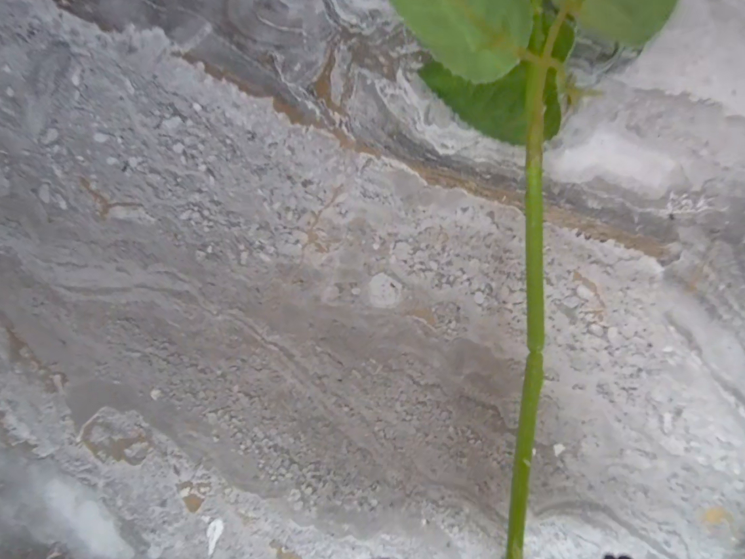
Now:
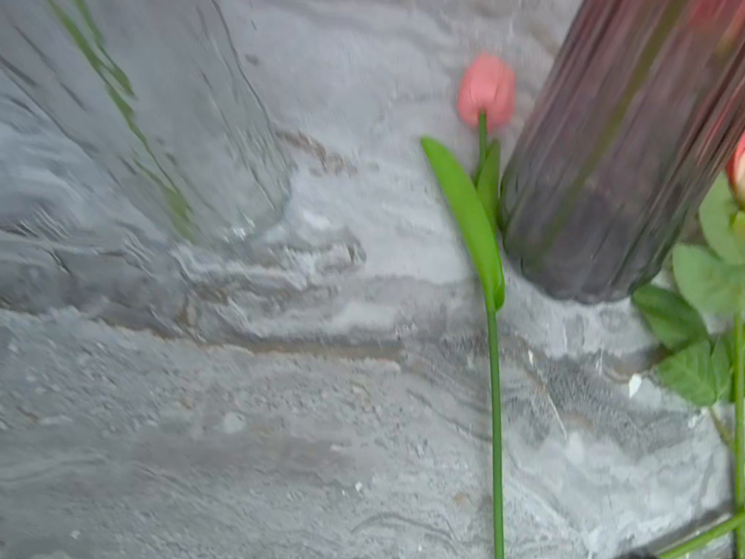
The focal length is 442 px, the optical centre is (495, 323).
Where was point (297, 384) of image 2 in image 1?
[489, 255]
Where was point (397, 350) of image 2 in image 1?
[664, 240]
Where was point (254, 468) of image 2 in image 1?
[406, 373]
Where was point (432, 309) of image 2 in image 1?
[741, 178]
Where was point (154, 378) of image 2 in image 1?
[272, 185]
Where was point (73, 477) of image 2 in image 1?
[153, 310]
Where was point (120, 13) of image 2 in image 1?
out of view
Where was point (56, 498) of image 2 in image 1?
[132, 335]
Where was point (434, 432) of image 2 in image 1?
[696, 400]
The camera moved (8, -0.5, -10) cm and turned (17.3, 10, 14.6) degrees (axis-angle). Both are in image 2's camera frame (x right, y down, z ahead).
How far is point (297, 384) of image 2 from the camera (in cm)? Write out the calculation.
In image 1: (489, 255)
Lens distortion: small
With the camera's turn undone = (489, 255) rotated by (-17.3, -10, -14.6) degrees = (411, 402)
Parallax in x = 411 − 297 = 114 px
Pixels from centre = 411 − 495 = -84 px
Depth = (focal length × move right − pixels from centre × move ahead) / parallax = (442 × 8 − (-84) × (-10)) / 114 = (3536 − 840) / 114 = 2696 / 114 = 23.6 cm
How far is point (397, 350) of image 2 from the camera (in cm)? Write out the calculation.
In image 1: (664, 240)
Lens distortion: small
With the camera's turn undone = (664, 240) rotated by (-17.3, -10, -14.6) degrees = (570, 346)
Parallax in x = 570 − 397 = 173 px
Pixels from centre = 570 − 495 = 75 px
Depth = (focal length × move right − pixels from centre × move ahead) / parallax = (442 × 8 − 75 × (-10)) / 173 = (3536 − (-750)) / 173 = 4286 / 173 = 24.8 cm
